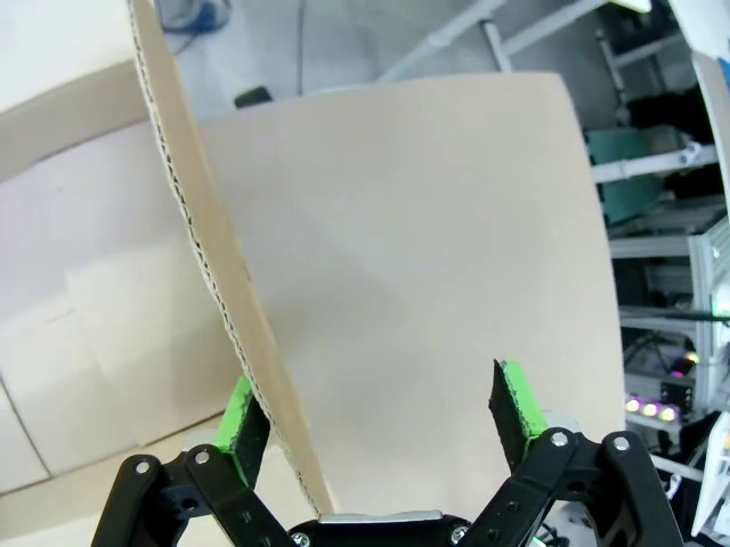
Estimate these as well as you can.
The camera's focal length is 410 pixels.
Ranking the spot at pixel 134,284 and the spot at pixel 374,193 by distance from the camera, which comes out farther?

the spot at pixel 374,193

Out of the spot at pixel 446,473 and the box at 91,286, which is closer in?

the box at 91,286

What depth does the camera see the spot at pixel 294,369 at? I need it in cm.

34.0 cm

How far from the camera would you say the spot at pixel 23,279 is? I need it in cm.

24.5 cm

In this picture, how far from the camera is the spot at pixel 470,429? I need it in cm.

41.3 cm

Measure the straight-line distance from the box at 91,286 to the spot at pixel 294,369. I need it in cm.

17.8 cm

Range to the spot at pixel 657,268? I need it in cm.

151.2 cm

